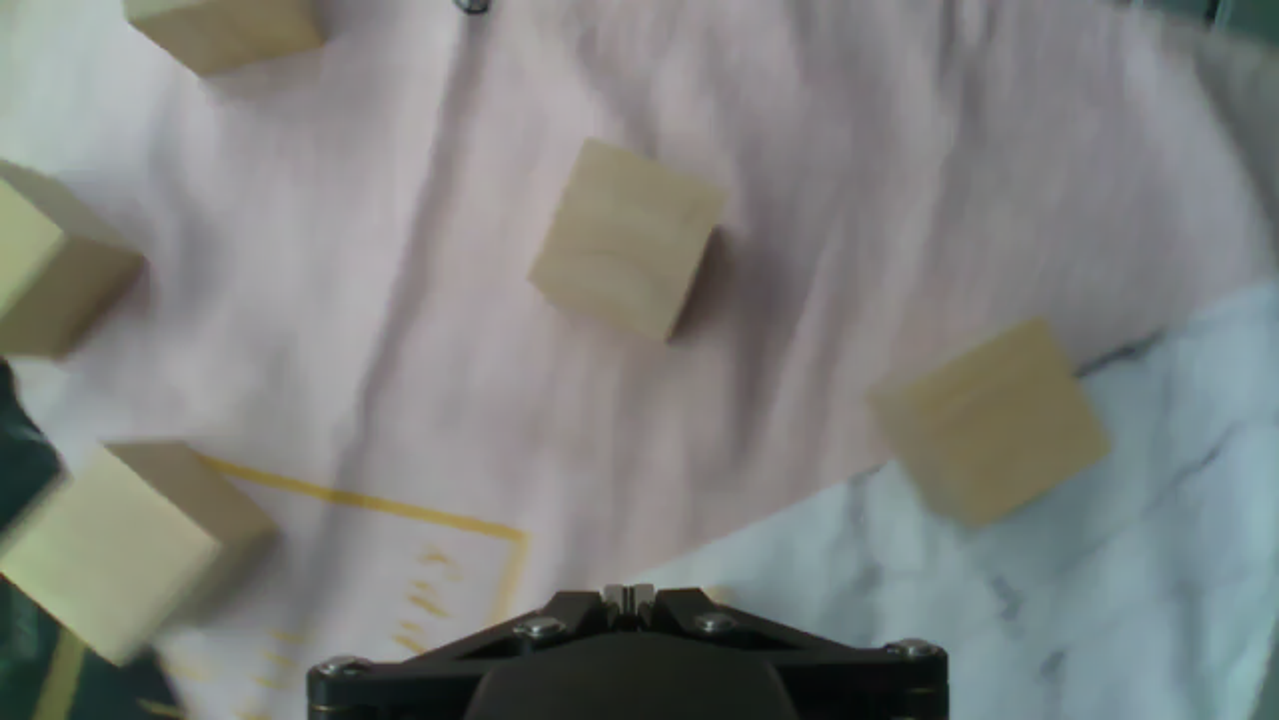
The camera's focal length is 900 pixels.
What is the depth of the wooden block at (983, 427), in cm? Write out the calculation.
Real size ~ 7.1 cm
Opposite edges: (906, 468), (1076, 380)
Size in the image = sqrt((1076 - 906)**2 + (468 - 380)**2) = 191 px
Distance from the camera = focal length * real size / size in the image = 900 * 7.1 / 191 = 33.5 cm
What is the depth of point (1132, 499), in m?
0.394
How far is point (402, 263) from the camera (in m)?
0.388
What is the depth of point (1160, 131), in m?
0.402
